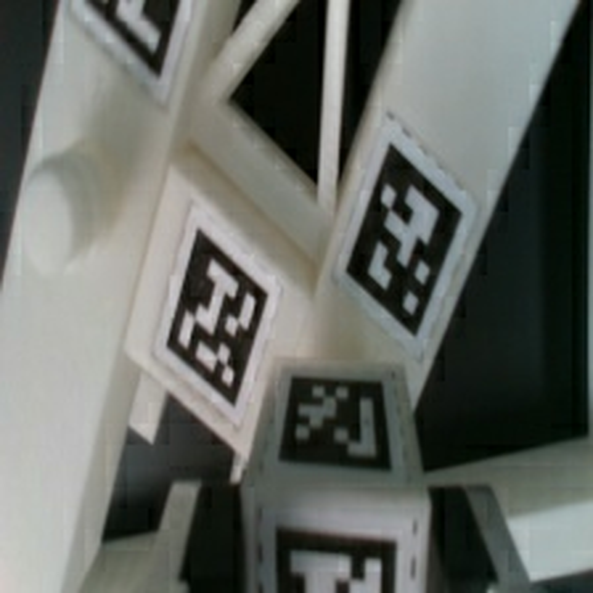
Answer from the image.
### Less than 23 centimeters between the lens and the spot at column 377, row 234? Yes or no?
Yes.

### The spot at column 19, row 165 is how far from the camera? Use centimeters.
Around 20.3 centimeters.

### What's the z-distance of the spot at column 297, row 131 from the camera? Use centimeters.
Around 19.3 centimeters.

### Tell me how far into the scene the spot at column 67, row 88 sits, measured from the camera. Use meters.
Around 0.101 meters.

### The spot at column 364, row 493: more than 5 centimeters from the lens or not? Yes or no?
Yes.

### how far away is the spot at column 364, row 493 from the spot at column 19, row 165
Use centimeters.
Around 20.8 centimeters.

